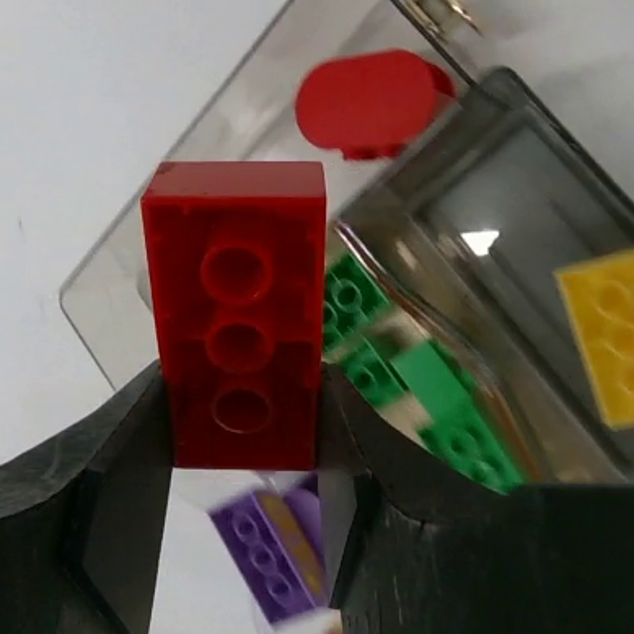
Question: Suppose the yellow lego located at (620, 317) stays put and the green brick located at (365, 369) gets nudged away from it. Seen from the camera, does the green brick located at (365, 369) slide left or right?
Answer: Left

Question: Nudge the yellow lego located at (620, 317) a little leftward in the picture: are the green brick located at (365, 369) and the yellow lego located at (620, 317) then further apart or closer together?
Answer: Closer together

